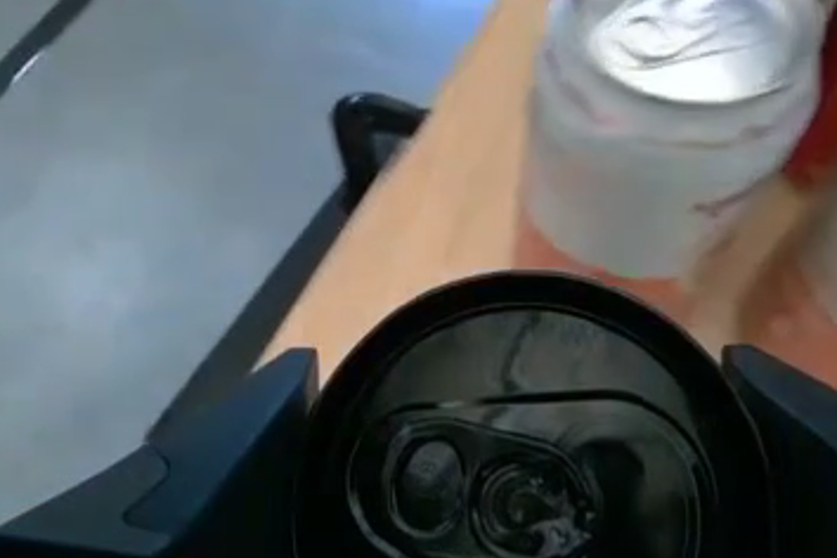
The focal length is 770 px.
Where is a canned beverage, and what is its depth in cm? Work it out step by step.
Location: (677, 60)
Opposite edges: (537, 69), (787, 149)
Apparent size = sqrt((787 - 537)**2 + (149 - 69)**2) = 262 px
True size ~ 5.9 cm
Distance from the camera = focal length * true size / apparent size = 770 * 5.9 / 262 = 17.3 cm
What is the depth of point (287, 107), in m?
1.585
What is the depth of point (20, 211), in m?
1.494
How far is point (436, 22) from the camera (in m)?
1.680
